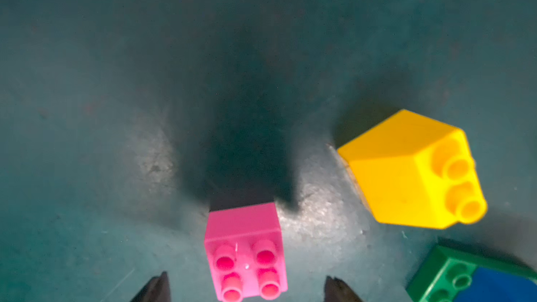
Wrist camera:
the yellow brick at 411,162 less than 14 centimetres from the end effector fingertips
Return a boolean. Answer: true
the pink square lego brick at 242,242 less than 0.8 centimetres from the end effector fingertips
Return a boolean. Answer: false
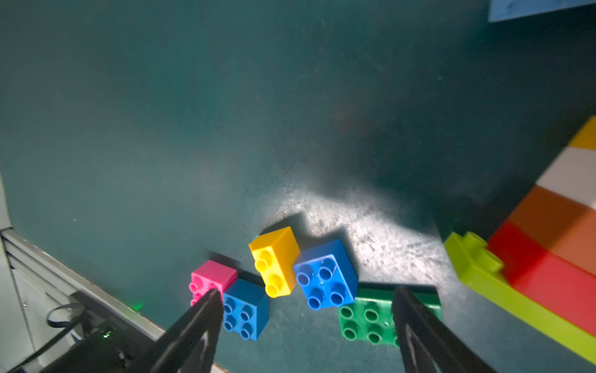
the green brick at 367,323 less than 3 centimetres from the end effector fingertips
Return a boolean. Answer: false
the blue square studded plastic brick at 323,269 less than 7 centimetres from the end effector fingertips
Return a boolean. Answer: true
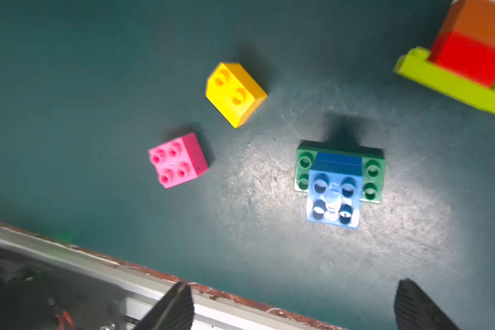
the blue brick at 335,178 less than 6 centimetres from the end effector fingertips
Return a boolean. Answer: false
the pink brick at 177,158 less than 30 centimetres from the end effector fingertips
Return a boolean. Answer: true
